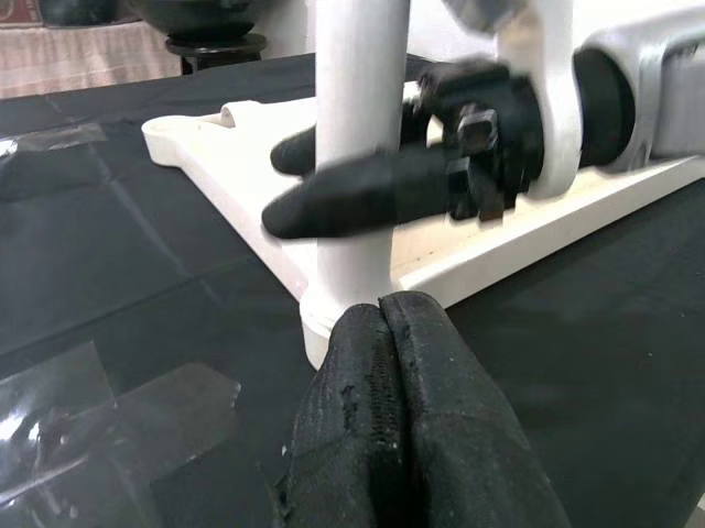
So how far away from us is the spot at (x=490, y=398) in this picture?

Along the camera's viewing axis, the spot at (x=490, y=398) is 64 mm out.

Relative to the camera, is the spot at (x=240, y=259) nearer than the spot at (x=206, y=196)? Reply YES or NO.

YES

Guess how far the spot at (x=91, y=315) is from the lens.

The range from the camera to the spot at (x=91, y=315) is 282 mm.

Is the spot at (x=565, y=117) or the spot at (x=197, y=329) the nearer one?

Checking the spot at (x=565, y=117) against the spot at (x=197, y=329), the one with less depth is the spot at (x=565, y=117).

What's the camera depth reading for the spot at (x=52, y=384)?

Along the camera's viewing axis, the spot at (x=52, y=384) is 238 mm out.

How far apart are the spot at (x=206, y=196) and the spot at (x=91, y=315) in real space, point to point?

The Euclidean distance from the spot at (x=206, y=196) to the spot at (x=91, y=315) measures 161 mm.

